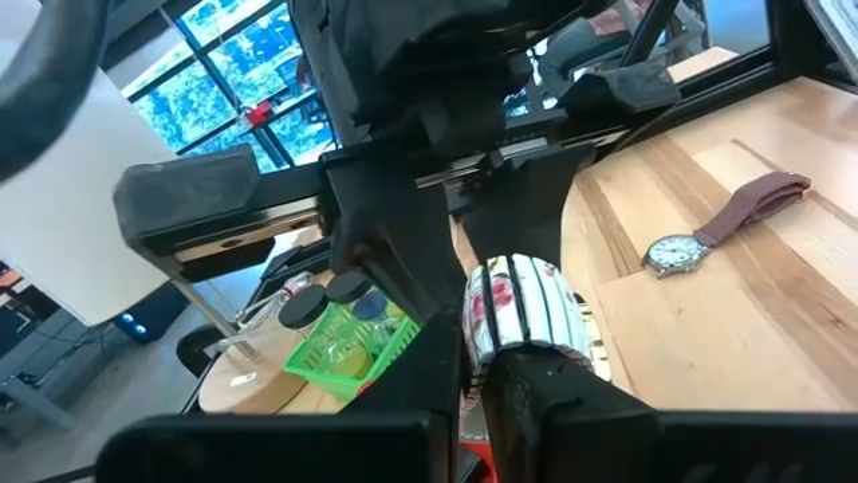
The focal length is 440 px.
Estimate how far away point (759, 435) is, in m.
0.035
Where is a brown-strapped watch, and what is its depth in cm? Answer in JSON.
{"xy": [675, 255], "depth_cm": 33.4}
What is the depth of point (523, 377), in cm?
6.9
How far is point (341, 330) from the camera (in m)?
0.378
